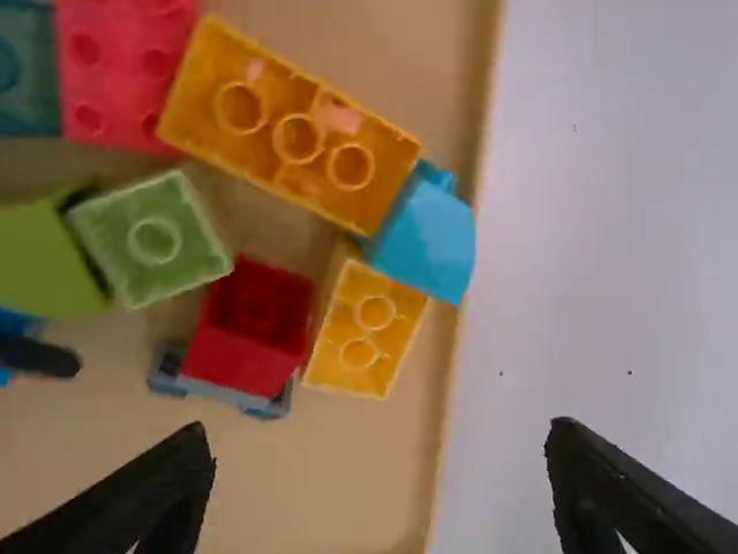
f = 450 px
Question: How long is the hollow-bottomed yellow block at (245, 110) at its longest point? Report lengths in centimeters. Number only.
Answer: 6.4

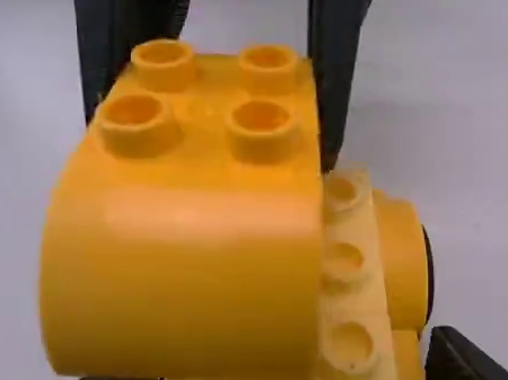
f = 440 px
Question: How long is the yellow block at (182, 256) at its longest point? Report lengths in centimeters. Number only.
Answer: 4.8

